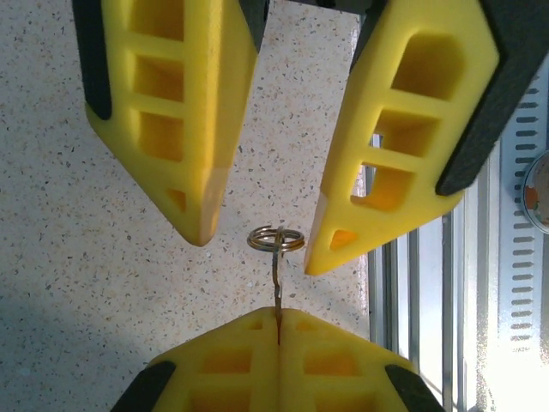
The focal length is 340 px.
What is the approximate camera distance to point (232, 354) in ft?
0.229

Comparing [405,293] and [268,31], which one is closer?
[268,31]

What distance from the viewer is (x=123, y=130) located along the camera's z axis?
68 mm

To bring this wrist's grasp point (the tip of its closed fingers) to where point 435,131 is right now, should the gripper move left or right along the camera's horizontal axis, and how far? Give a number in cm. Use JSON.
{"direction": "right", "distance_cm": 2.8}

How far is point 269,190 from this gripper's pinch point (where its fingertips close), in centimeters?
17.6

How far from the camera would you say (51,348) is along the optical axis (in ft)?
0.867

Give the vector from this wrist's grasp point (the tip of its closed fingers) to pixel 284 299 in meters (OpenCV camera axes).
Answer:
(0.007, 0.042, 0.179)

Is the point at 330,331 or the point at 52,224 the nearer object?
the point at 330,331

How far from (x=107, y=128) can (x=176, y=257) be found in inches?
8.16

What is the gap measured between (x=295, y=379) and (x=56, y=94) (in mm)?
274

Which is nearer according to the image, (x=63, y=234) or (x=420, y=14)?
(x=420, y=14)

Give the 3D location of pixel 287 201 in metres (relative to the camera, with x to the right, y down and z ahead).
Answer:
(0.011, -0.003, 0.264)

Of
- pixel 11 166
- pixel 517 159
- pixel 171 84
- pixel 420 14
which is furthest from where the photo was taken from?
pixel 517 159

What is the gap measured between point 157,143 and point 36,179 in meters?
0.236

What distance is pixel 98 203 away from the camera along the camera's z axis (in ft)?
0.838

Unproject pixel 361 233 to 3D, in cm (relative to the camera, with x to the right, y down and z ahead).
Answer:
(1.9, 0.6, 7.3)

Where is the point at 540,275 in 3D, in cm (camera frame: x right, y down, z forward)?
(23.0, 6.1, 28.5)

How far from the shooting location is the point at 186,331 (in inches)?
10.63

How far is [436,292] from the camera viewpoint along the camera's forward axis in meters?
0.280

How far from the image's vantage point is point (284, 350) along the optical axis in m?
0.067

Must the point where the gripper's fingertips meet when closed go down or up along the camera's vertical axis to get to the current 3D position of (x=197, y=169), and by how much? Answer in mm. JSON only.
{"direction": "up", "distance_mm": 42}

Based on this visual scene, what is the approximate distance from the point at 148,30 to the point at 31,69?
24.4cm

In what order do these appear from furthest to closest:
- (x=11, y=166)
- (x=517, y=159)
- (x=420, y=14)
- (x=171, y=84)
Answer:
(x=517, y=159), (x=11, y=166), (x=171, y=84), (x=420, y=14)

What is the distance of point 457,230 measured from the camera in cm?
27.5

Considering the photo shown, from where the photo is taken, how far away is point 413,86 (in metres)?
0.068

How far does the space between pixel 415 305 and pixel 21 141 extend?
1.108 feet

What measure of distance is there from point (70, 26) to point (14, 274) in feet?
0.631
